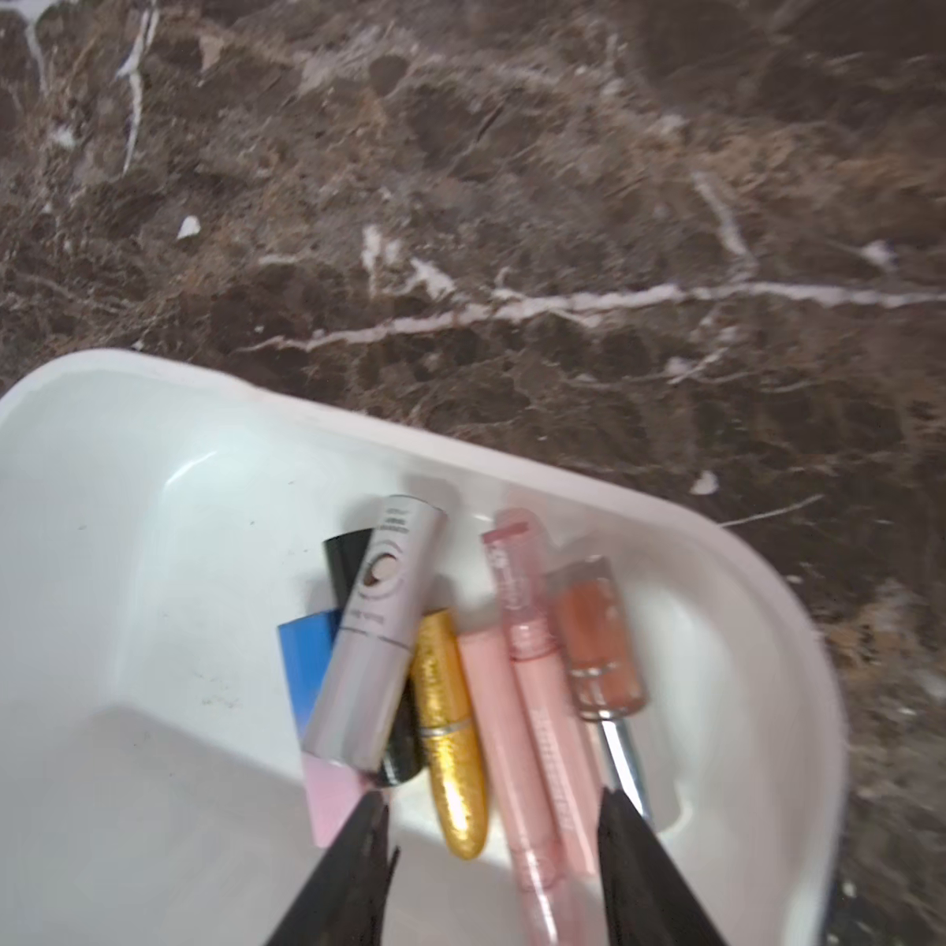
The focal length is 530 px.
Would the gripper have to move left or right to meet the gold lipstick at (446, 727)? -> That's left.
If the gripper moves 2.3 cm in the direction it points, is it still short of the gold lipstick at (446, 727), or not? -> Yep.
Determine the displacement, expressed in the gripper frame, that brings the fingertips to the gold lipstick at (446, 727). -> You'd move 1.6 cm to the left, 5.7 cm down and 5.7 cm forward.
